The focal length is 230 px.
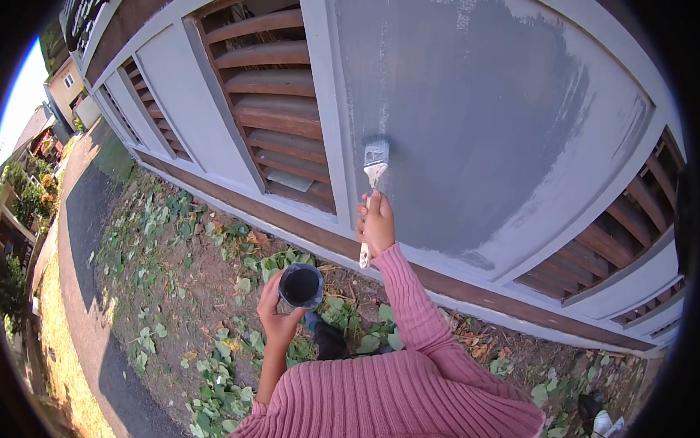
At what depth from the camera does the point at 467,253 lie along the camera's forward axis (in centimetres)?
65.2

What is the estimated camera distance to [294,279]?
404 millimetres

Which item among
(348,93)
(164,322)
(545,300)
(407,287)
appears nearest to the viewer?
(407,287)

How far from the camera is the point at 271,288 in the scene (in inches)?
13.01

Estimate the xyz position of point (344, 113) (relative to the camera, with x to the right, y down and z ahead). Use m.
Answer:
(-0.009, -0.214, 0.435)

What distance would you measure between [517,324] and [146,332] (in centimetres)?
262.4

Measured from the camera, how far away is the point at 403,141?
1.427ft

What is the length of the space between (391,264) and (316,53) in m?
0.376

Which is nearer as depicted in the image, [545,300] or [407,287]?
[407,287]

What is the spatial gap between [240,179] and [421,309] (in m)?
0.892

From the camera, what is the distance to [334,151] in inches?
20.96

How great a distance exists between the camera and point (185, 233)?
1521 mm

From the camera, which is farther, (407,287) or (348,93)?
(348,93)

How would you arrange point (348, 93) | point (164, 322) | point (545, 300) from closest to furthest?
1. point (348, 93)
2. point (545, 300)
3. point (164, 322)

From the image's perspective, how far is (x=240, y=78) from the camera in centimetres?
51.6

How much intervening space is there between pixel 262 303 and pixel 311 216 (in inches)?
24.31

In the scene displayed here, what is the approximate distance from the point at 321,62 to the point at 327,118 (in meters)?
0.130

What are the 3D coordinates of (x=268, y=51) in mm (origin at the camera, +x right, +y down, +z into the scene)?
(-184, -390, 406)

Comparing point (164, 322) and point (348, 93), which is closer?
point (348, 93)

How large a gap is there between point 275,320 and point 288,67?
646 mm

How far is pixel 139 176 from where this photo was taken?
6.651ft

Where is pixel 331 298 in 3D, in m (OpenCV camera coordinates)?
(-0.108, 0.461, 1.285)

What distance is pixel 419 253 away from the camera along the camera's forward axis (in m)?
0.770
